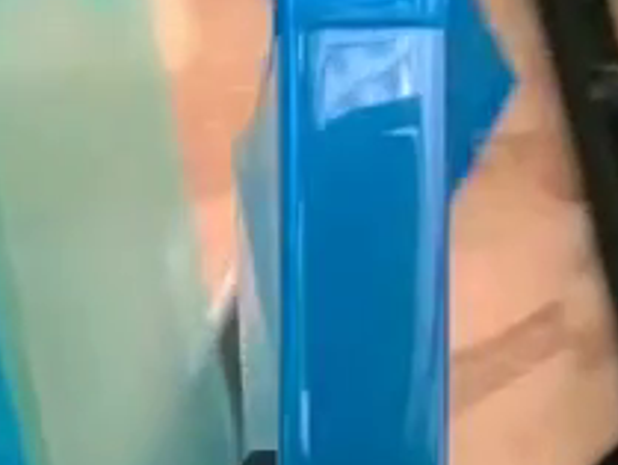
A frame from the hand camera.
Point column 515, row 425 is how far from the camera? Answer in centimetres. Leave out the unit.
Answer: 49.8
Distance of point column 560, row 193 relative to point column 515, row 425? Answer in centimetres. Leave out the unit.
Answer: 15.5
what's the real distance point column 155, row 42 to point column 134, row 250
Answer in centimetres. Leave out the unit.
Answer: 7.9
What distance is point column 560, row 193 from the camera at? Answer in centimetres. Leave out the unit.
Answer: 58.8
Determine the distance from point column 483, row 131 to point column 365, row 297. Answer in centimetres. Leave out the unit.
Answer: 46.0
